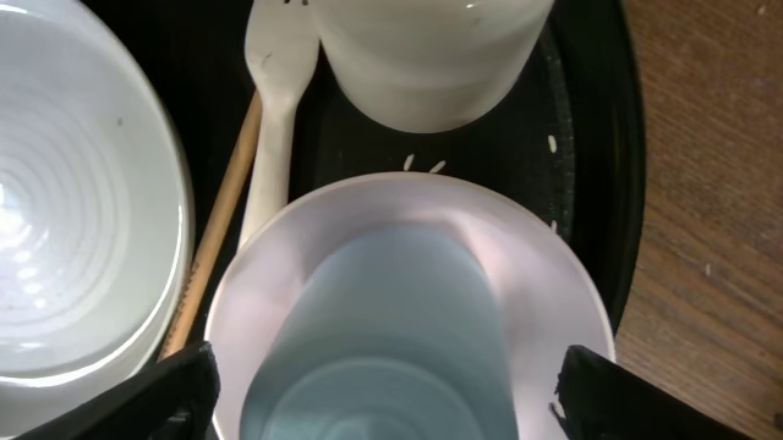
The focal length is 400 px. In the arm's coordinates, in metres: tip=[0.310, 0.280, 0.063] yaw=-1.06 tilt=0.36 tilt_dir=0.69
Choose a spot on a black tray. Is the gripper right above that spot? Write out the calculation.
Black tray: pixel (578, 185)
Going straight down, the gripper lands at: (387, 364)
Error right in the picture ≈ 0.067 m
Error up in the picture ≈ 0.044 m
Picture right, in the arm's axes = (cos(yaw), sin(yaw)) = (cos(-1.06), sin(-1.06)) = (0.489, -0.872)
Picture up, in the arm's axes = (-sin(yaw), cos(yaw)) = (0.872, 0.489)
Move = error right × picture right + error up × picture up = 0.067 × (0.489, -0.872) + 0.044 × (0.872, 0.489) = (0.071, -0.037) m
Target = tip + move = (0.310, 0.280) + (0.071, -0.037) = (0.381, 0.243) m
Distance to move = √(0.071² + (-0.037)²) = 0.080 m
Lined up (within 0.02 m)? 0.080 ≥ 0.02, so no
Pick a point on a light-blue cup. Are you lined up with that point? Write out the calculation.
Light-blue cup: pixel (384, 370)
Going straight down, the gripper lands at: (387, 364)
Error right in the picture ≈ 0.000 m
Error up in the picture ≈ 0.007 m
Picture right, in the arm's axes = (cos(yaw), sin(yaw)) = (cos(-1.06), sin(-1.06)) = (0.489, -0.872)
Picture up, in the arm's axes = (-sin(yaw), cos(yaw)) = (0.872, 0.489)
Move = error right × picture right + error up × picture up = 0.000 × (0.489, -0.872) + 0.007 × (0.872, 0.489) = (0.006, 0.003) m
Target = tip + move = (0.310, 0.280) + (0.006, 0.003) = (0.316, 0.283) m
Distance to move = √(0.006² + 0.003²) = 0.007 m
Lined up (within 0.02 m)? 0.007 < 0.02, so yes
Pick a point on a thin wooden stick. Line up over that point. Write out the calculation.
Thin wooden stick: pixel (242, 154)
Going straight down, the gripper lands at: (387, 364)
Error right in the picture ≈ -0.063 m
Error up in the picture ≈ 0.056 m
Picture right, in the arm's axes = (cos(yaw), sin(yaw)) = (cos(-1.06), sin(-1.06)) = (0.489, -0.872)
Picture up, in the arm's axes = (-sin(yaw), cos(yaw)) = (0.872, 0.489)
Move = error right × picture right + error up × picture up = -0.063 × (0.489, -0.872) + 0.056 × (0.872, 0.489) = (0.018, 0.082) m
Target = tip + move = (0.310, 0.280) + (0.018, 0.082) = (0.328, 0.362) m
Distance to move = √(0.018² + 0.082²) = 0.084 m
Lined up before moving (within 0.02 m)? 0.084 ≥ 0.02, so no
